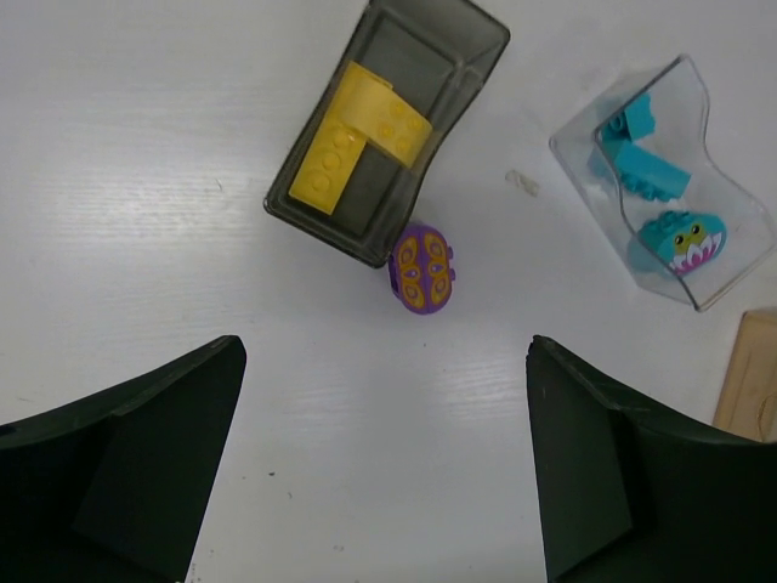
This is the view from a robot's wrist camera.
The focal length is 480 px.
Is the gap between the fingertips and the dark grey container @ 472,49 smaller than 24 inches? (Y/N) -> Y.
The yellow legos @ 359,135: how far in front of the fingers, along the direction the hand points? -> 0.196 meters.
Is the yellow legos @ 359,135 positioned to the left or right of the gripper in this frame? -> Left.
